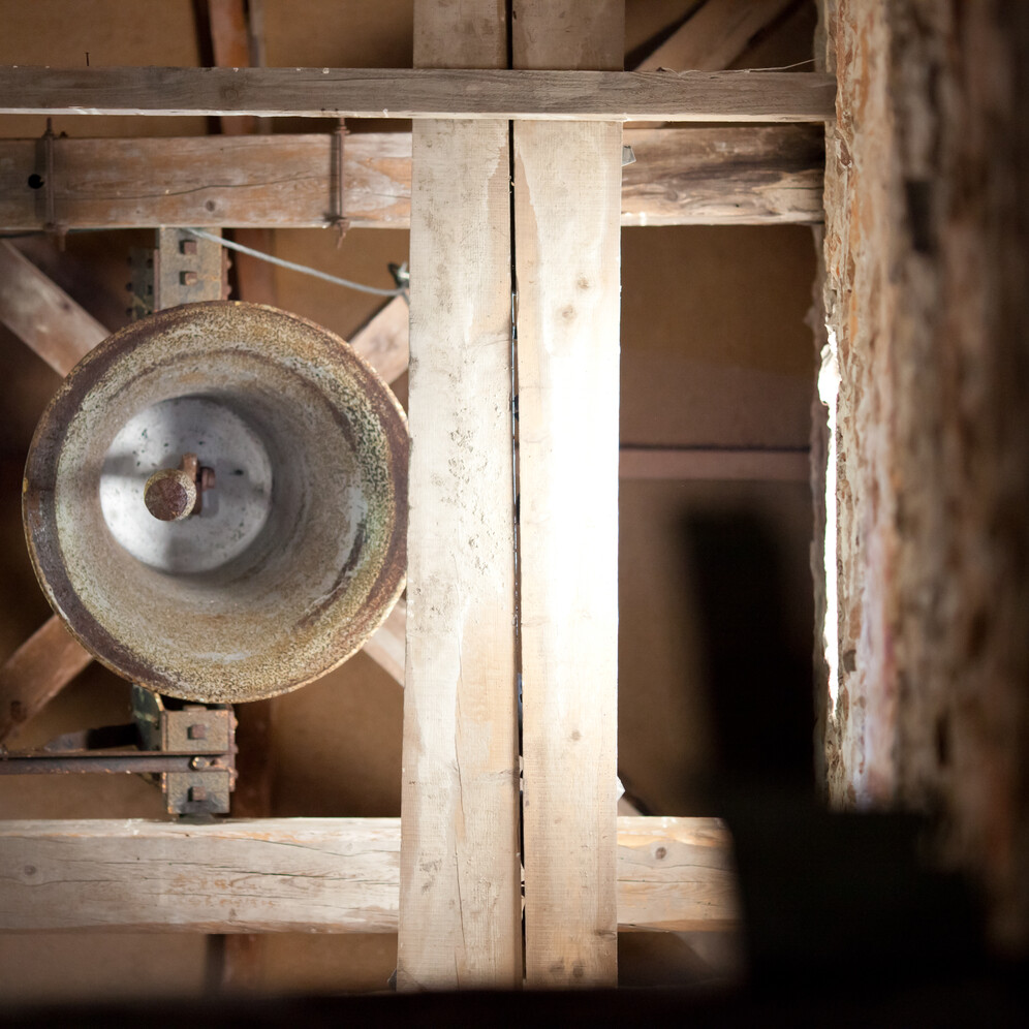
The span of the bell clapper at pixel (178, 490) from edge to edge is 0.09 m.
The longest measurement of the rusted metal bracket at pixel (49, 184) is around 0.23 m.
The wooden plank at pixel (723, 177) is roughly 0.17 m across.
The real width of the horizontal wooden beam at pixel (715, 463) is roughly 0.07 m.
